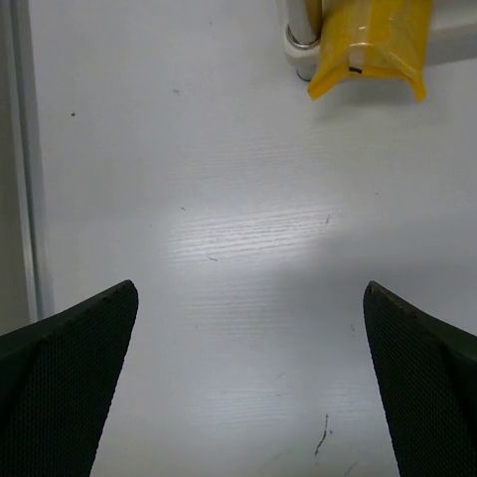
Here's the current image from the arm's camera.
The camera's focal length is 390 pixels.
Is the yellow spaghetti bag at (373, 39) less than 0.49 m from the gripper's fingertips?
A) Yes B) No
A)
